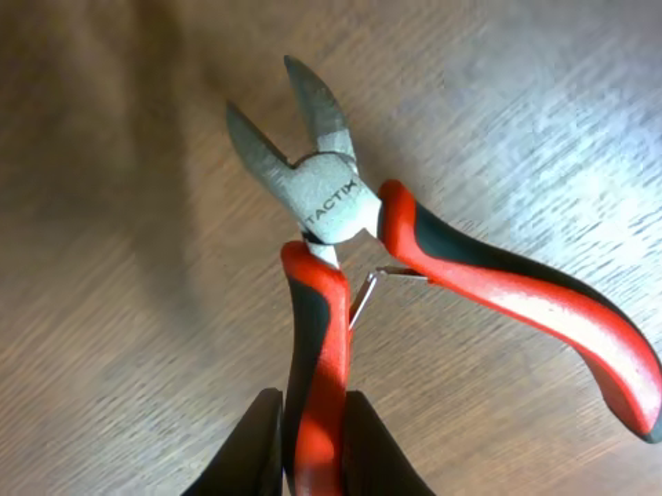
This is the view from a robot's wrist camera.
Tell me the distance from the viewpoint to point column 480, row 476. [cm] Number only.
20.8
Give the pixel coordinates of the cutting pliers.
column 323, row 175
